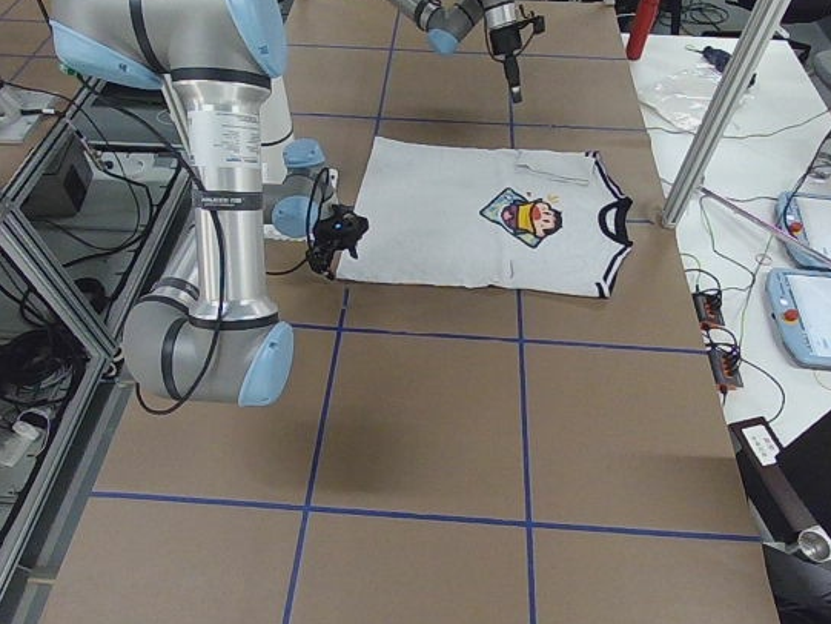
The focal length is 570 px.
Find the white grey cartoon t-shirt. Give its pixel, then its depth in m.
(426, 212), 1.466 m
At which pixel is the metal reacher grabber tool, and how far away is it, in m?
(770, 226), 1.550 m
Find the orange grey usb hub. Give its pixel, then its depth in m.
(708, 308), 1.380 m
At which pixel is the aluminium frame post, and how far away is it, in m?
(730, 99), 1.141 m
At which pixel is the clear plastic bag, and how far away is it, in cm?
(684, 96), 196.9 cm
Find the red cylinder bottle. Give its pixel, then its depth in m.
(645, 14), 1.980 m
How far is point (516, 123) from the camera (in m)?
1.703
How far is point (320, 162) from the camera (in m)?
1.079
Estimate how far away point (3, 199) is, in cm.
155.9
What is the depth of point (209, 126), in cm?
66.7
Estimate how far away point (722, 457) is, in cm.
108.3
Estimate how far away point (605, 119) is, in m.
1.711
